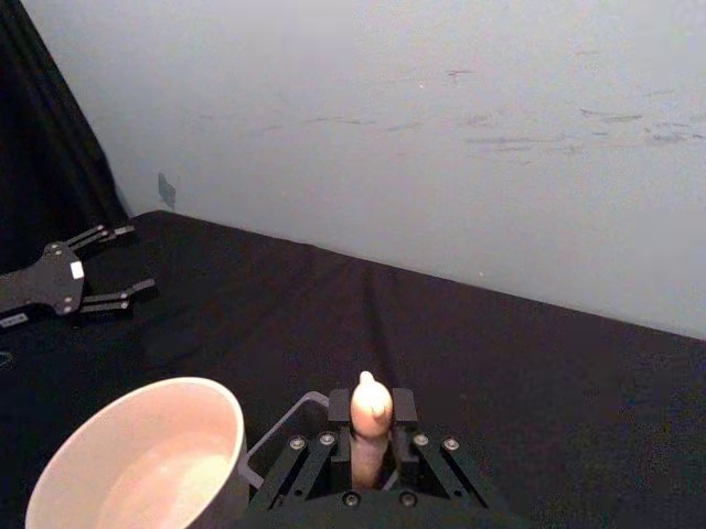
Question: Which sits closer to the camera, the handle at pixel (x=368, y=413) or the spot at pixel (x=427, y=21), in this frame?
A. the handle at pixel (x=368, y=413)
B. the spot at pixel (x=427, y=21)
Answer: A. the handle at pixel (x=368, y=413)

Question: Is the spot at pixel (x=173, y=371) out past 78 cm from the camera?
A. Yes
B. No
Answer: B. No

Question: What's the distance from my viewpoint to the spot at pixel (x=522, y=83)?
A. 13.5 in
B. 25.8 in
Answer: A. 13.5 in

